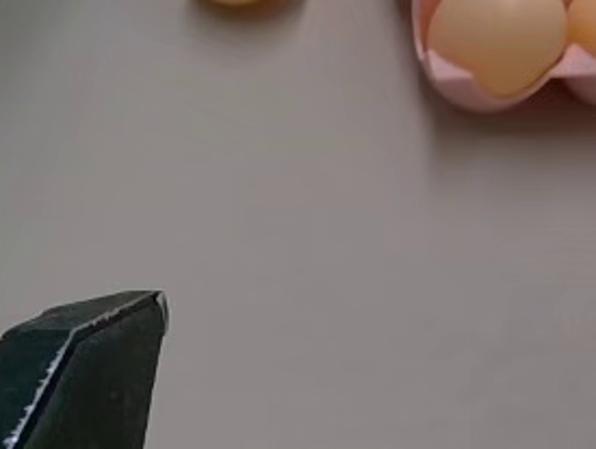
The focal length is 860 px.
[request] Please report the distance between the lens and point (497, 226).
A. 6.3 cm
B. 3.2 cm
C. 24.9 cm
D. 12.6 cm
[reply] C
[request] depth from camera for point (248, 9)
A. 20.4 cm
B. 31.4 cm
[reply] B
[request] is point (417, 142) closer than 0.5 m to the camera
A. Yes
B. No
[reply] A
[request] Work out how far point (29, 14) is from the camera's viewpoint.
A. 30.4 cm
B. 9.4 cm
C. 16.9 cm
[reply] A
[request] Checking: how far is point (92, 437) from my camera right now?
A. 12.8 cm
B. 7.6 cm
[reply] B
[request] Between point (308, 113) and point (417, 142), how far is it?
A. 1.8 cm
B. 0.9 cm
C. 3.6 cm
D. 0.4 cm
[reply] C
